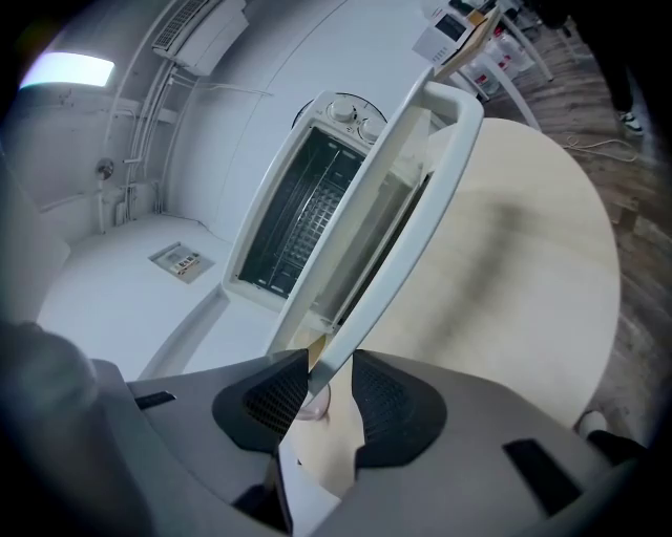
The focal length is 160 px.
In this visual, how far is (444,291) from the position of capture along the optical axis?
0.151 meters

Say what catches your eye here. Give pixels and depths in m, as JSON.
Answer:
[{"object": "handle", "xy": [431, 215], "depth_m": 0.080}]

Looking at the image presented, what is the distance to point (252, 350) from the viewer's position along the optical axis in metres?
1.076

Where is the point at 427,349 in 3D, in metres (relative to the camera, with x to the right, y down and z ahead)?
(0.095, 0.080, 0.137)

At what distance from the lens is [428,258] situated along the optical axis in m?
0.195

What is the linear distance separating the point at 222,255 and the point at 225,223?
452 mm

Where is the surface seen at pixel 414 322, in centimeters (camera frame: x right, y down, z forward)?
(9.5, 6.1, 17.2)

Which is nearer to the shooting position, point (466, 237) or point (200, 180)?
point (466, 237)

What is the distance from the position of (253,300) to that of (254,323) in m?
1.204

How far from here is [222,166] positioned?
54.82 inches

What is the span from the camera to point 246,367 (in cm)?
6.8

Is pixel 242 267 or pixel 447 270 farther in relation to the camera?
pixel 242 267

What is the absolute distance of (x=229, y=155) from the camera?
134.9 cm

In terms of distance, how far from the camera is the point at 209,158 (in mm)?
1330

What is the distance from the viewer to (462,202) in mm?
168

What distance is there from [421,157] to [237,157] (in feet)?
6.446

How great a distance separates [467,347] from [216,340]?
1.402m

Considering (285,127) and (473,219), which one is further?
(285,127)
